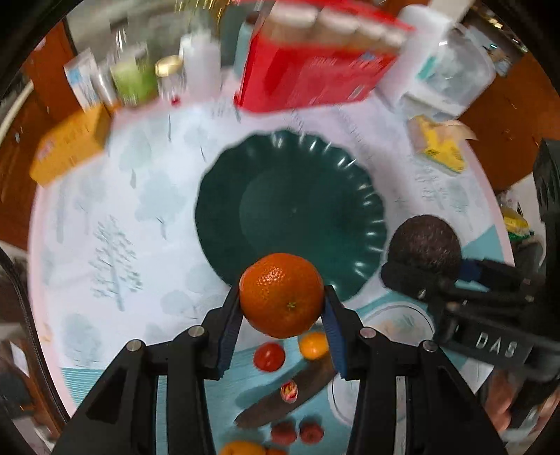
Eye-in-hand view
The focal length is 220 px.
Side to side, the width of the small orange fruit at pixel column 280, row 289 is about 1.6 in.
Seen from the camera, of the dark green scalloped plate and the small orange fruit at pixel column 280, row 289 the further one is the dark green scalloped plate.
